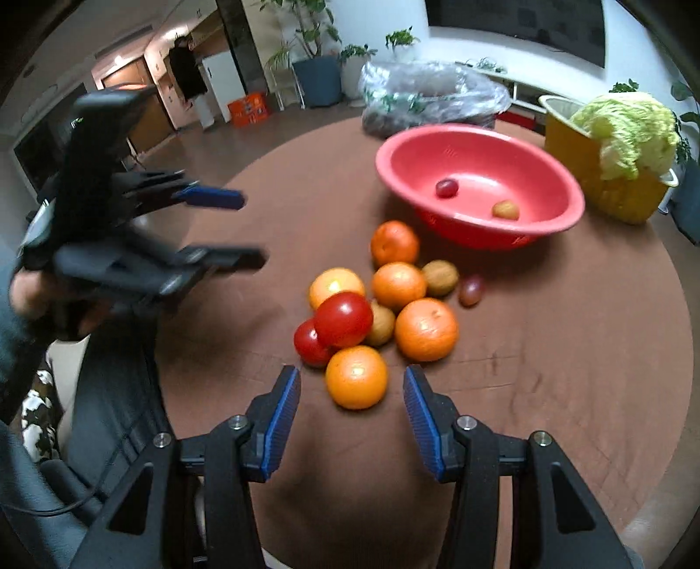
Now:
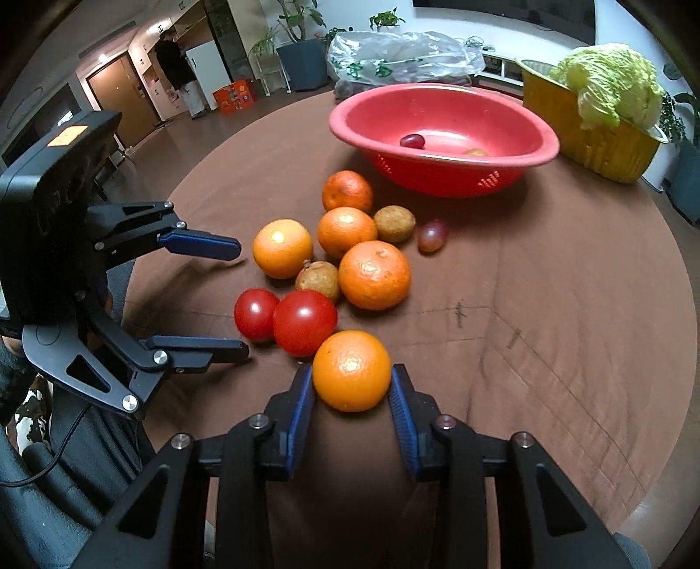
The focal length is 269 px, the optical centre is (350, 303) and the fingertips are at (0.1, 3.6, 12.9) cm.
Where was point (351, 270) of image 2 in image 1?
[409, 328]
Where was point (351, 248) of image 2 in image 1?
[407, 305]
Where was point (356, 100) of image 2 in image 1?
[396, 141]
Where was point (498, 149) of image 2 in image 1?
[528, 202]
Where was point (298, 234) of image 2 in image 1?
[354, 285]
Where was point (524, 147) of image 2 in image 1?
[553, 205]
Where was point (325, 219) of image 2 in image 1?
[382, 275]
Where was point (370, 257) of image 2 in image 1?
[426, 316]
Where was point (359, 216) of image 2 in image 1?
[413, 273]
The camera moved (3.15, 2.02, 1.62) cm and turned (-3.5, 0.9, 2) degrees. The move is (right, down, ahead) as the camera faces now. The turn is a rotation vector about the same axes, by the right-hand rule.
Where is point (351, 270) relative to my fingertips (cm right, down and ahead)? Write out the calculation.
Match in image 1: (409, 328)
Lens distortion: small
With the camera's turn undone = (409, 328) rotated by (3.5, -0.9, -2) degrees = (405, 309)
Disparity in x = 405 − 351 = 54 px
Pixels from centre = 405 − 350 = 55 px
Depth = (focal length × move right − pixels from centre × move ahead) / disparity = (269 × 3.15 − 55 × 1.62) / 54 = (847.35 − 89.1) / 54 = 758.25 / 54 = 14.0 cm
Right of the camera = (x − centre x) × depth / focal length = (351 − 350) × 14.0 / 269 = 0.1 cm
Down from the camera = (y − centre y) × depth / focal length = (270 − 303) × 14.0 / 269 = -1.7 cm
Offset = (right, down, depth) − fingertips = (0.1, -1.7, 14.0) − (0.1, 3.6, 12.9) = (0.0, -5.3, 1.1) cm
Would the fingertips close on that exact spot? no
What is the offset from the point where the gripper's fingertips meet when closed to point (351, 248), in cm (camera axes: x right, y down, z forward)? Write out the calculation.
Match in image 1: (407, 305)
Lens distortion: small
With the camera's turn undone = (407, 305) rotated by (3.5, -0.9, -2) degrees = (402, 287)
Disparity in x = 402 − 351 = 51 px
Pixels from centre = 402 − 350 = 52 px
Depth = (focal length × move right − pixels from centre × move ahead) / disparity = (269 × 3.15 − 52 × 1.62) / 51 = (847.35 − 84.24) / 51 = 763.11 / 51 = 15.0 cm
Right of the camera = (x − centre x) × depth / focal length = (351 − 350) × 15.0 / 269 = 0.1 cm
Down from the camera = (y − centre y) × depth / focal length = (248 − 303) × 15.0 / 269 = -3.1 cm
Offset = (right, down, depth) − fingertips = (0.1, -3.1, 15.0) − (0.1, 3.6, 12.9) = (0.0, -6.7, 2.1) cm
Would the fingertips close on that exact spot? no
